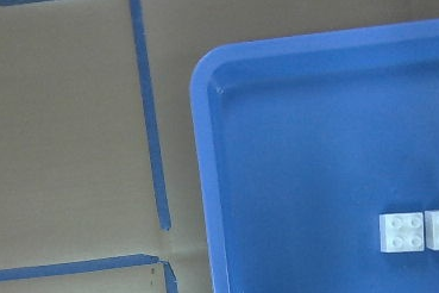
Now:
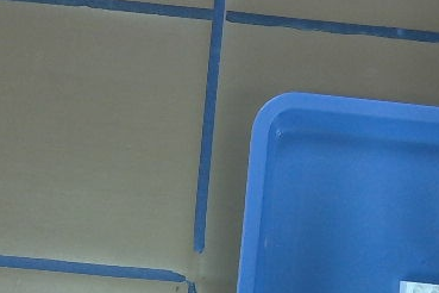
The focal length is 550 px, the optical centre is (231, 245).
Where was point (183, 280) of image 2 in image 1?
[157, 261]
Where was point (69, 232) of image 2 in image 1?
[33, 237]
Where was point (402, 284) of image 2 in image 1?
[381, 217]
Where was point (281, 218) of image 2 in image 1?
[241, 177]
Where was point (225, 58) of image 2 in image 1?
[150, 26]
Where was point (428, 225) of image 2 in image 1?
[394, 152]
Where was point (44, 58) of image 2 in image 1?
out of view
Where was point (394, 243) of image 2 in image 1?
[362, 178]
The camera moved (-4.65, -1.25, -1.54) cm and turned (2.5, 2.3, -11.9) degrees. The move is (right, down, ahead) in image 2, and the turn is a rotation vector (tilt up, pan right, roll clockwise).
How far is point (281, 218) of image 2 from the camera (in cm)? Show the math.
In image 1: (241, 177)
Lens distortion: small
With the camera's turn undone = (241, 177) rotated by (-2.5, -2.3, 11.9) degrees = (230, 202)
Disparity in x = 230 - 281 = -51 px
Pixels from centre = 230 - 231 = -1 px
Depth = (focal length · move right - pixels from centre · move ahead) / disparity = (550 · (-4.65) - (-1) · (-1.54)) / (-51) = (-2557.5 - 1.54) / (-51) = -2559.04 / (-51) = 50.2 cm
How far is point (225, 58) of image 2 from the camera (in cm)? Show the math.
In image 1: (150, 26)
Lens distortion: small
With the camera's turn undone = (150, 26) rotated by (-2.5, -2.3, 11.9) degrees = (173, 38)
Disparity in x = 173 - 225 = -52 px
Pixels from centre = 173 - 231 = -58 px
Depth = (focal length · move right - pixels from centre · move ahead) / disparity = (550 · (-4.65) - (-58) · (-1.54)) / (-52) = (-2557.5 - 89.32) / (-52) = -2646.82 / (-52) = 50.9 cm
